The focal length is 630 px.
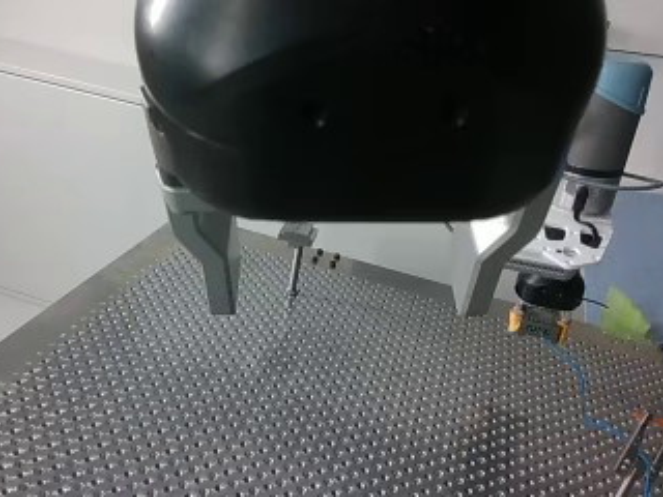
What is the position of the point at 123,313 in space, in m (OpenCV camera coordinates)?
(-0.260, 0.081, 0.772)

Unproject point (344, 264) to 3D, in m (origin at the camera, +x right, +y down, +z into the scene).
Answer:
(0.021, 0.025, 1.005)

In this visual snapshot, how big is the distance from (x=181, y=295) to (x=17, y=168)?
3.642ft

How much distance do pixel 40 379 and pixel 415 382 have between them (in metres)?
0.42

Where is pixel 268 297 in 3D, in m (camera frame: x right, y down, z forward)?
(-0.088, 0.068, 0.871)

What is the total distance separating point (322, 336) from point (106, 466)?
12.86 inches

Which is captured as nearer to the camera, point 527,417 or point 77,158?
point 527,417

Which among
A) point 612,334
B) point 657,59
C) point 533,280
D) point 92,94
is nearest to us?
point 533,280

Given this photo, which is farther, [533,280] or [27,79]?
[27,79]

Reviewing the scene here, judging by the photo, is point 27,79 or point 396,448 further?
point 27,79

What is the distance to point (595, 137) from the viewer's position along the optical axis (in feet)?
2.09

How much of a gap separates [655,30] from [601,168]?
0.94 meters

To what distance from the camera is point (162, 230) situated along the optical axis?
38.98 inches

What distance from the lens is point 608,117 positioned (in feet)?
2.06

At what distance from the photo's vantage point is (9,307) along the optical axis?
73.66 inches

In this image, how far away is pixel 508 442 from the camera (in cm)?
69.1

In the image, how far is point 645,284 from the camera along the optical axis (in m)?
1.11

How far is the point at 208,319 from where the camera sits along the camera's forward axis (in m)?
0.79

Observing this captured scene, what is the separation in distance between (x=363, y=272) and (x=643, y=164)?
843 millimetres

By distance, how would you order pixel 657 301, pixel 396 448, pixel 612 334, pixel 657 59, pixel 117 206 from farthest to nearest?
pixel 117 206, pixel 657 59, pixel 657 301, pixel 612 334, pixel 396 448

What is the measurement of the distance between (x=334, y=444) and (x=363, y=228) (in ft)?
3.02

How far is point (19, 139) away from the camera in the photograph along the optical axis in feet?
5.40

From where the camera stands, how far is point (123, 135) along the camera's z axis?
156.4 centimetres
